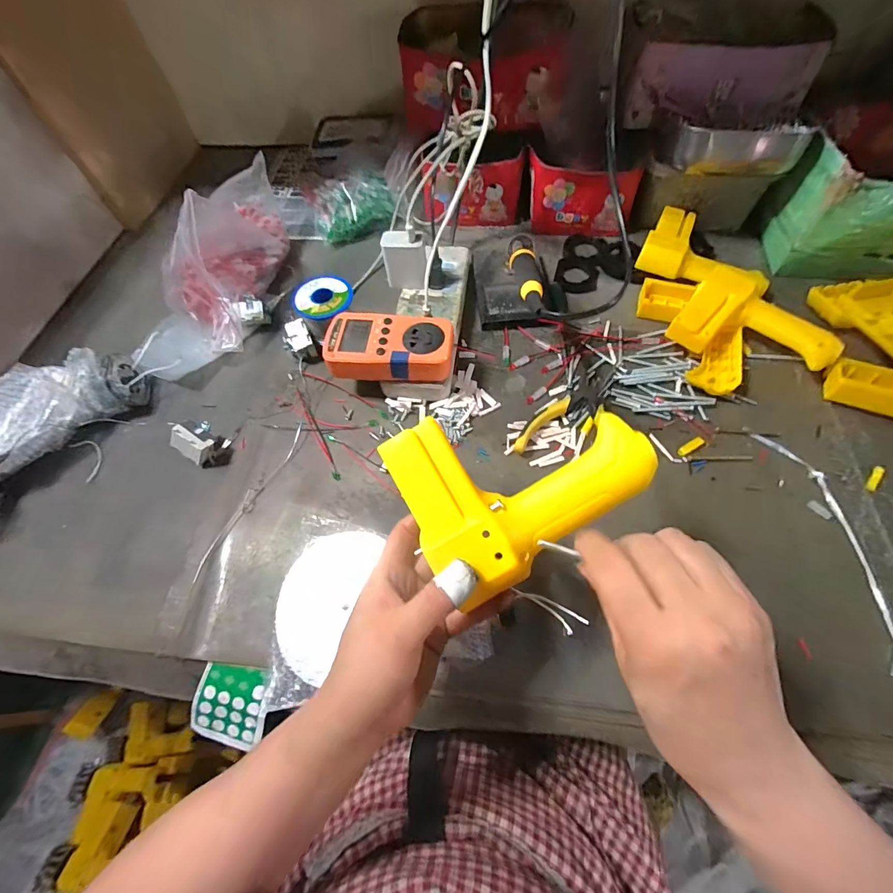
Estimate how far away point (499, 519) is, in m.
0.25
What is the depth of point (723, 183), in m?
0.49
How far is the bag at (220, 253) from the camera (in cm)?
49.4
